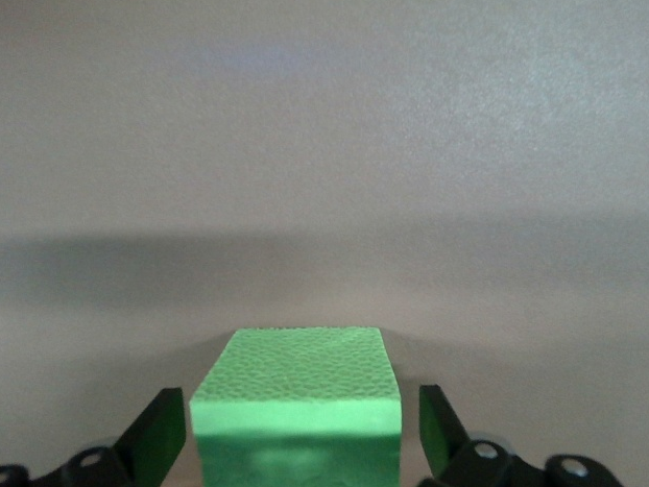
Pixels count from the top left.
Query: Which is further into the scene, the point at (x=645, y=221) or the green block located at (x=294, y=405)?
Result: The point at (x=645, y=221)
Query: Please compute the straight-line distance between the green block located at (x=294, y=405) and the point at (x=303, y=18).
Result: About 138 millimeters
Query: Looking at this photo, what's the depth of the point at (x=373, y=354)?
Result: About 145 millimeters
Query: Work out which of the point at (x=162, y=146) and the point at (x=320, y=430) is closer to the camera.
Result: The point at (x=320, y=430)
Query: I want to know how far the point at (x=259, y=212) is from the camera.
Result: About 166 millimeters
